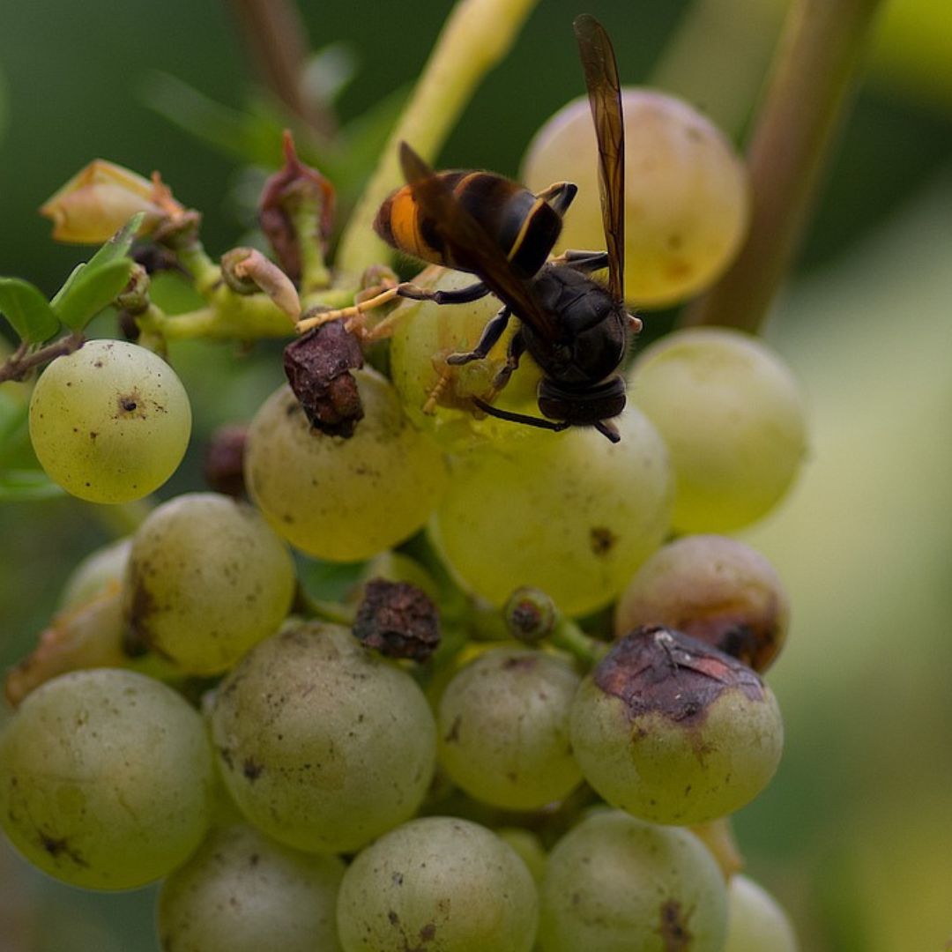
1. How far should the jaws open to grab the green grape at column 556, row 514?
1.6 cm wide.
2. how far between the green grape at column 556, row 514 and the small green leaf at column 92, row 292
3.5 cm
